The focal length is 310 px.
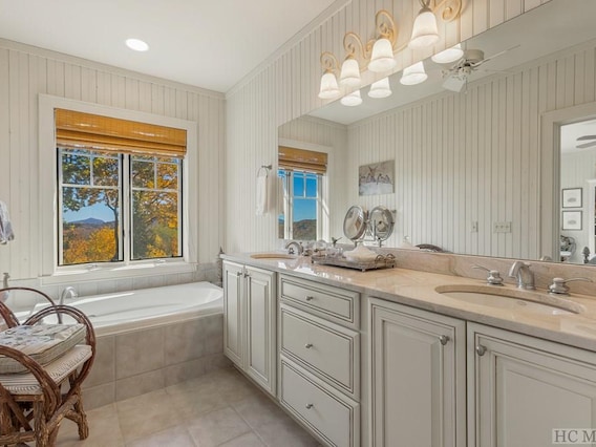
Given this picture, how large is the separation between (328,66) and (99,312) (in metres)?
2.83

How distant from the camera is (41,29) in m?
2.31

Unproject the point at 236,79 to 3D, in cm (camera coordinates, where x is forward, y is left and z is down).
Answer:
(319, 63, -147)

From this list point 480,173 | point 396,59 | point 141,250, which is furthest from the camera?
point 141,250

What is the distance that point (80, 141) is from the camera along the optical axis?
2.80 m

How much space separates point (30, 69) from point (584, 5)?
3607mm

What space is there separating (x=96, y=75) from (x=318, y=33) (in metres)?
2.10

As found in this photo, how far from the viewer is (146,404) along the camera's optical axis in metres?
2.07

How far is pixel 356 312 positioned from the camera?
53.5 inches

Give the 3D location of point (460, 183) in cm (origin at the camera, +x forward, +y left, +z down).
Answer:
(155, -78, -19)

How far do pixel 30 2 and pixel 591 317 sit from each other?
330 centimetres

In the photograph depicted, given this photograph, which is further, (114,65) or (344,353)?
(114,65)

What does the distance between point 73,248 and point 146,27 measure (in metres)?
2.04

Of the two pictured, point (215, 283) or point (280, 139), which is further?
point (215, 283)

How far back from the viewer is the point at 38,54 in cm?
257

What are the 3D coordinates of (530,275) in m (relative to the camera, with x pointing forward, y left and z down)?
(1.26, -0.90, 0.20)

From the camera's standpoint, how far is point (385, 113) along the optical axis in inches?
74.1

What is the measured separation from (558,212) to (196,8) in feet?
7.74

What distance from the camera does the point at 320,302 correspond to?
1.54 m

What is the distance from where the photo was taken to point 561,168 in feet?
4.03

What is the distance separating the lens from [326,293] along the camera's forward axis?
1.50 metres

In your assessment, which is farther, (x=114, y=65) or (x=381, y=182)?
(x=114, y=65)

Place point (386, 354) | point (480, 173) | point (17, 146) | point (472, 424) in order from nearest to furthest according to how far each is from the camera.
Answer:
point (472, 424)
point (386, 354)
point (480, 173)
point (17, 146)
